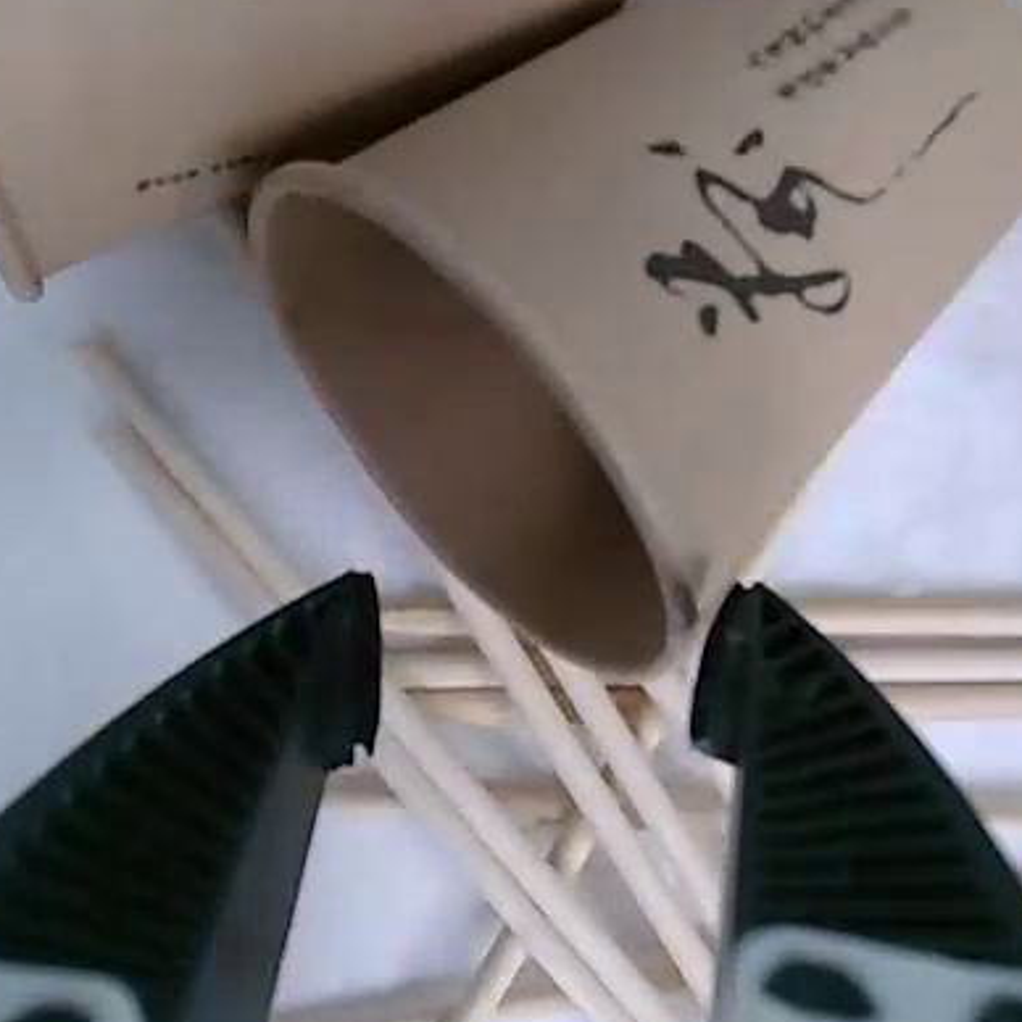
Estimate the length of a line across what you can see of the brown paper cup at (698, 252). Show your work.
Real size ≈ 5.9 cm
Edge pixels: (590, 30), (808, 477)
Apparent size = √((808 − 590)² + (477 − 30)²) = 497 px
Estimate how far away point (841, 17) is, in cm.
14.1
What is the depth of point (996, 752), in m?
0.210
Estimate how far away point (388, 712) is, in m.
0.190
